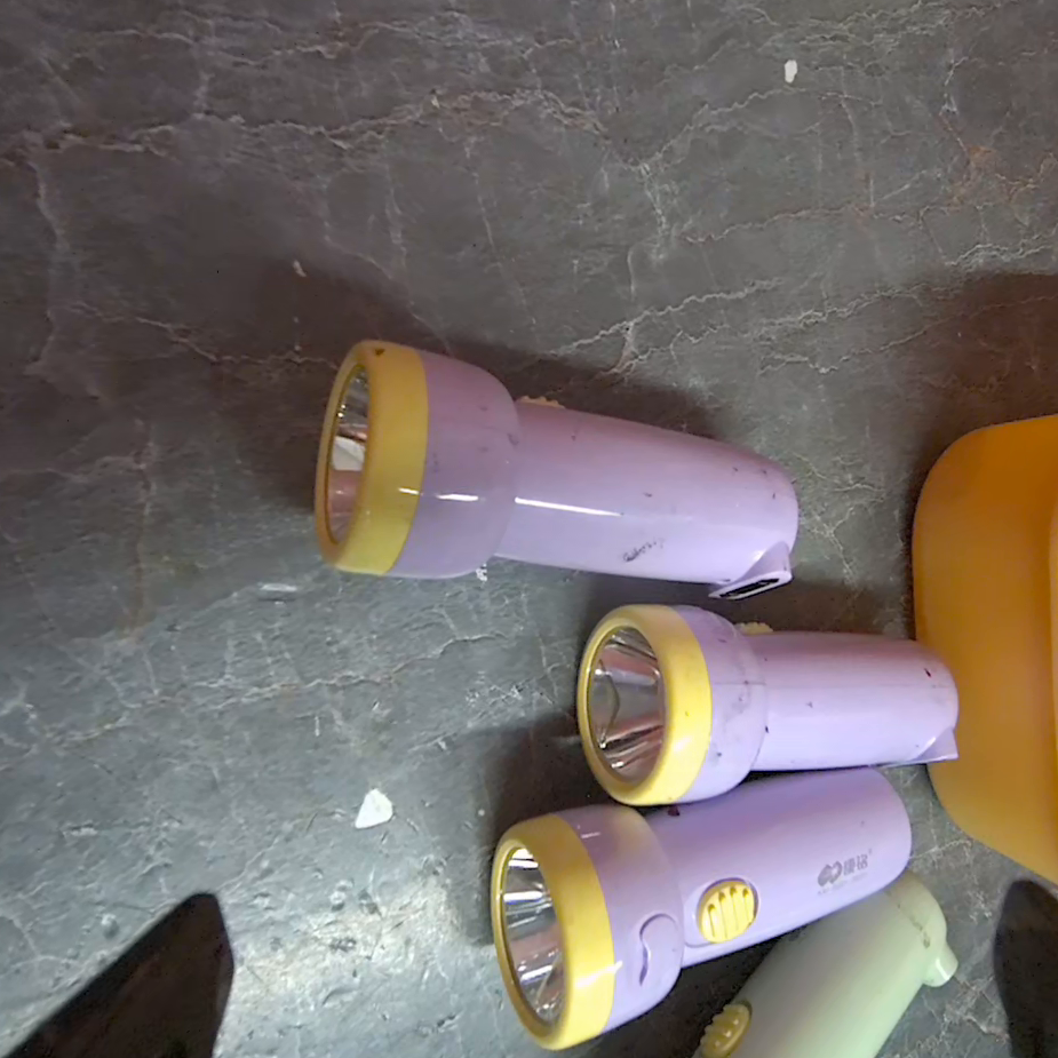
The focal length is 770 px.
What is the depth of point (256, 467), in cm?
17.4
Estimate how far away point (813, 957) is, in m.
0.225
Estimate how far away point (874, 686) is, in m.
0.221
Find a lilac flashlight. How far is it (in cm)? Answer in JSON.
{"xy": [625, 892], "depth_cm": 17.3}
